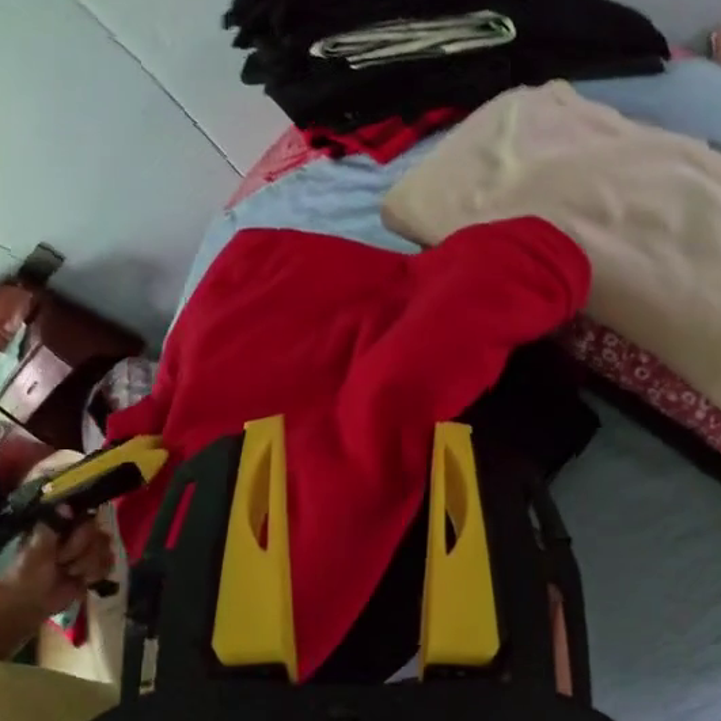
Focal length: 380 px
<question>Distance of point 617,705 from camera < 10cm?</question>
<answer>No.</answer>
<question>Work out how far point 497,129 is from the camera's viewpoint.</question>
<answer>32.5cm.</answer>
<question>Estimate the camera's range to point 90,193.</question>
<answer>75.3cm.</answer>
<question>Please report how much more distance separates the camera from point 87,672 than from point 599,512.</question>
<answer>45.0cm.</answer>
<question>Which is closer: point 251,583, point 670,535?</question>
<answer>Point 251,583.</answer>
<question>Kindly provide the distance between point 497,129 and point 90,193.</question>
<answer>90.1cm.</answer>
